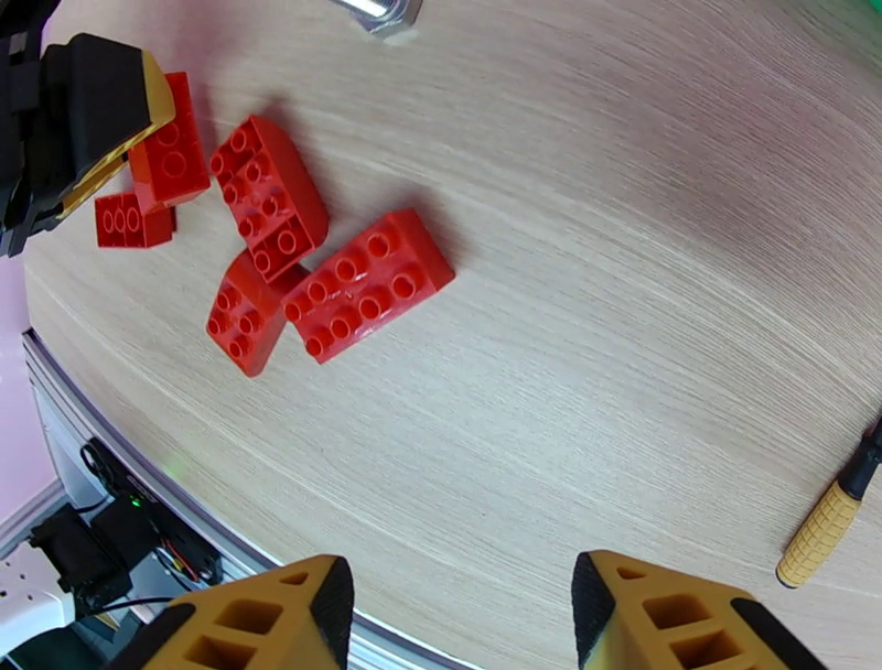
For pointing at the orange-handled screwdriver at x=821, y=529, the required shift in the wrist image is down.
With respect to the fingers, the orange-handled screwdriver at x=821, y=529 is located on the right.
